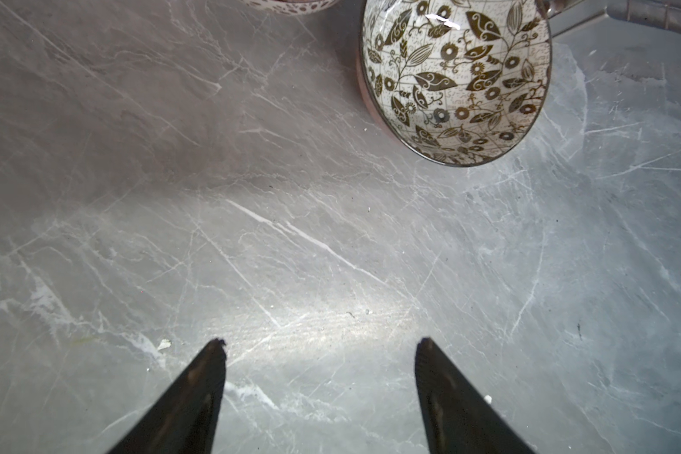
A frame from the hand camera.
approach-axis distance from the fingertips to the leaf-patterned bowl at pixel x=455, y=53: 6.3 inches
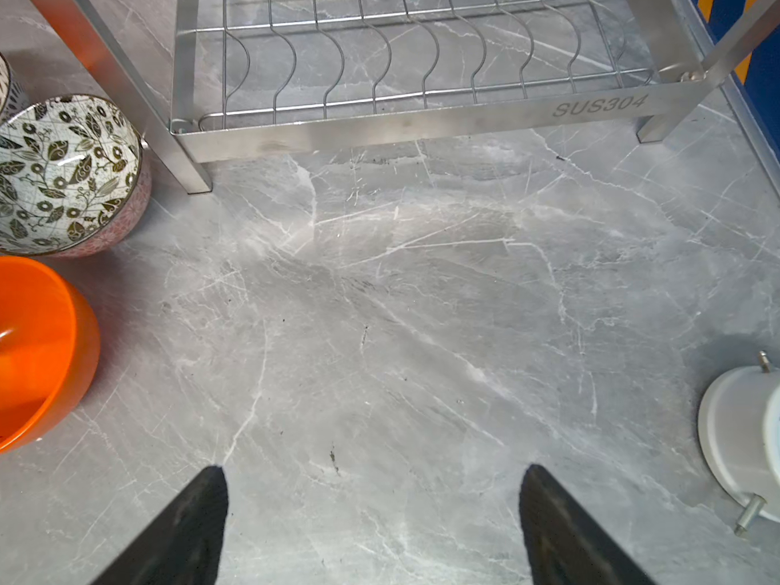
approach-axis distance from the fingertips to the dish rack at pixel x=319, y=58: 13.4 inches
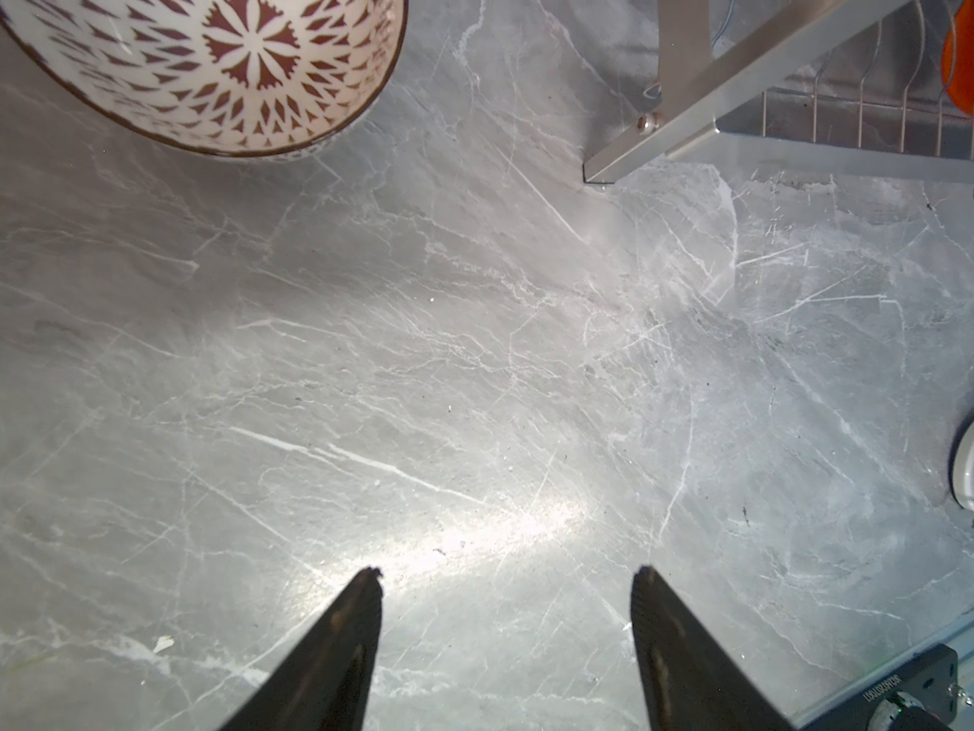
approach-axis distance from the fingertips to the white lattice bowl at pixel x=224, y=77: 5.0 inches
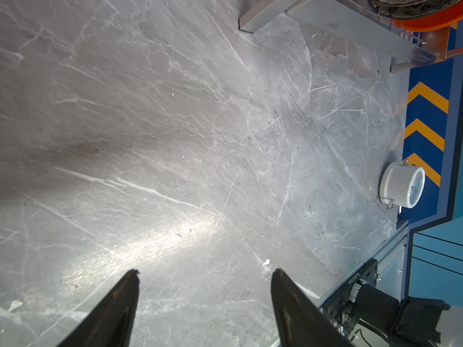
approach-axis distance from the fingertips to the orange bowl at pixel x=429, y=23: 10.1 inches
